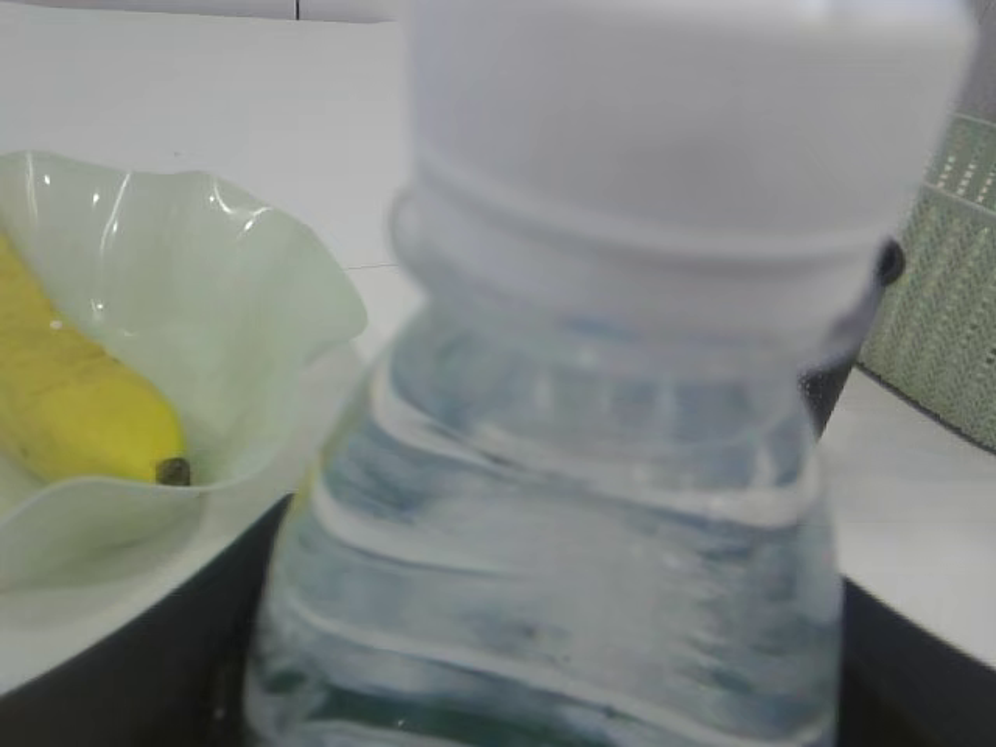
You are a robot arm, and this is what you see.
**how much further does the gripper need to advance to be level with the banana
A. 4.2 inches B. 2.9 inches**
B.

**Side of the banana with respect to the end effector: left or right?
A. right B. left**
B.

